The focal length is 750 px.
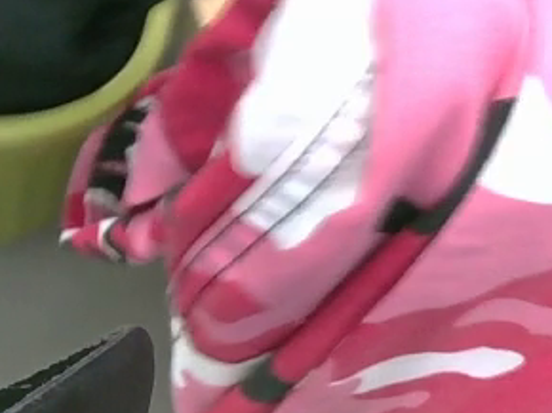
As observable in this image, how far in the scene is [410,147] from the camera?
14.0 centimetres

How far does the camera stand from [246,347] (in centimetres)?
17.4

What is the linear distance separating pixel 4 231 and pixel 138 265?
78 millimetres

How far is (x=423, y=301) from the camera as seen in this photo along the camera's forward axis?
0.544ft

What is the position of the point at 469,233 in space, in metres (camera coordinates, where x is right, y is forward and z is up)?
(0.040, 0.152, -0.005)

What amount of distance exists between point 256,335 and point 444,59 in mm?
75

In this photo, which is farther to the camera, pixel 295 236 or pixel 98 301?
pixel 98 301

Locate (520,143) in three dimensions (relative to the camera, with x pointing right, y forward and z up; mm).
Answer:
(49, 144, 13)

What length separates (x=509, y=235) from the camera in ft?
0.51

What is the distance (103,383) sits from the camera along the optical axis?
0.13 m

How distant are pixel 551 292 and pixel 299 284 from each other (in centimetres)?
6.5

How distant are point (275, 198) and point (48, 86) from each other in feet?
0.61

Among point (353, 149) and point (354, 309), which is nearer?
point (353, 149)

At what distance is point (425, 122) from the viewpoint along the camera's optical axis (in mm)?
139

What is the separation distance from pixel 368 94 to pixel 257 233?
1.42 inches

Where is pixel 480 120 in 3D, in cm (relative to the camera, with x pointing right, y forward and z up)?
(4.0, 14.1, 1.7)

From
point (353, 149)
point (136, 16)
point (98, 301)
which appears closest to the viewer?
point (353, 149)

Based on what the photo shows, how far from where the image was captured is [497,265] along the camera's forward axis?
6.40 inches

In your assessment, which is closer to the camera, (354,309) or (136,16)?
(354,309)

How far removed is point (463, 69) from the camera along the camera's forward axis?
5.43 inches

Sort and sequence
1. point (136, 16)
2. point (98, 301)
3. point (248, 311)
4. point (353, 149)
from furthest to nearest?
point (98, 301) → point (136, 16) → point (248, 311) → point (353, 149)

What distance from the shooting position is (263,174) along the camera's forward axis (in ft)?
0.48

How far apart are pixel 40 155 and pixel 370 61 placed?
0.693ft
